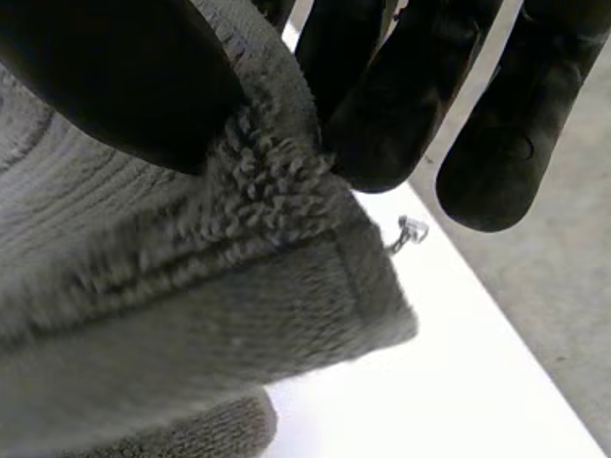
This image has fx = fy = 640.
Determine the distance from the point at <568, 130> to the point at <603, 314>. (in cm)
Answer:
Estimated: 16.3 centimetres.
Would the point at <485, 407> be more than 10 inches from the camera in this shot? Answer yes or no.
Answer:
yes
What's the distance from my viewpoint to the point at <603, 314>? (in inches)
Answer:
It's about 22.0 inches away.
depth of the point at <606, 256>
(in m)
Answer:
Its depth is about 0.553 metres.
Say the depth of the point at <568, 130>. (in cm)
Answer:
Roughly 56.3 centimetres.
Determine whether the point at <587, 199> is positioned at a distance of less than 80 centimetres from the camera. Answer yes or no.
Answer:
yes
